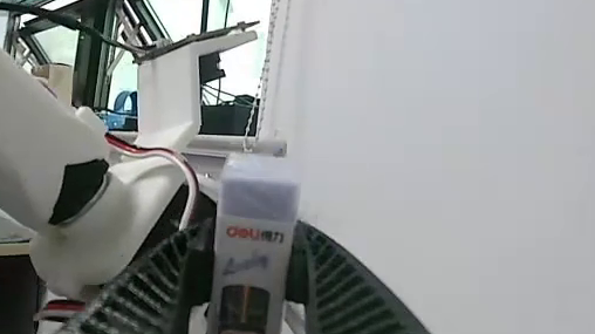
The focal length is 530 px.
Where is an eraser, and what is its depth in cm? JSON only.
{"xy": [247, 314], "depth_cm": 12.1}
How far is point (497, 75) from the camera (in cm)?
51.7
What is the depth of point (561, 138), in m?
0.46
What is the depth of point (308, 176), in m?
0.69
